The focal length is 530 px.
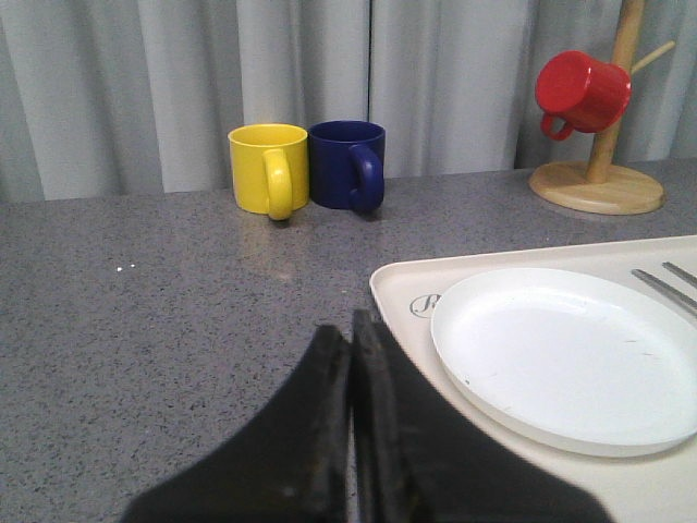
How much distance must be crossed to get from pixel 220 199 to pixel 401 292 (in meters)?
0.289

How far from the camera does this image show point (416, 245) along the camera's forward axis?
1.752ft

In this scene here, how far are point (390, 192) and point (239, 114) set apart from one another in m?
0.210

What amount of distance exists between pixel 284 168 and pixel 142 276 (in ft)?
0.571

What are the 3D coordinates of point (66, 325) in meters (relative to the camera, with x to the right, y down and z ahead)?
(-0.221, 0.069, 0.421)

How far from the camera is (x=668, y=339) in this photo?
0.379m

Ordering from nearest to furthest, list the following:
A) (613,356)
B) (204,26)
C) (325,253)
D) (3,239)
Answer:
(613,356)
(325,253)
(3,239)
(204,26)

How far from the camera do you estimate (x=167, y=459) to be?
0.305 metres

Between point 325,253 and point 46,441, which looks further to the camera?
point 325,253

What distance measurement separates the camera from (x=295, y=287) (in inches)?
18.34

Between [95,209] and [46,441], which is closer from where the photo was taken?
[46,441]

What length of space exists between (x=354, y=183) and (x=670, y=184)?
1.309 feet

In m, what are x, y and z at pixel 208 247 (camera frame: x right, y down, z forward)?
(-0.141, 0.011, 0.534)

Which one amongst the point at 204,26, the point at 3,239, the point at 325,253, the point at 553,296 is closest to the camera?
the point at 553,296

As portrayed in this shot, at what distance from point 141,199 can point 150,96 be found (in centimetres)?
12.3

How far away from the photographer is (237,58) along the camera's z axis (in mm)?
633

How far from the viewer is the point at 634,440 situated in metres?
0.298

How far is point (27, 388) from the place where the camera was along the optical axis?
1.174 ft

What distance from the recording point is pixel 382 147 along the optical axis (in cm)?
59.9

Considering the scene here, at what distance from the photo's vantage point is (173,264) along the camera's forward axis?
505 millimetres

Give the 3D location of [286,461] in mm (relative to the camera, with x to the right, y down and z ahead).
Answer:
(-8, 27, 66)

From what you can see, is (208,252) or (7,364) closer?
(7,364)

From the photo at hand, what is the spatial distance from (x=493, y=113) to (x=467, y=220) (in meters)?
0.178
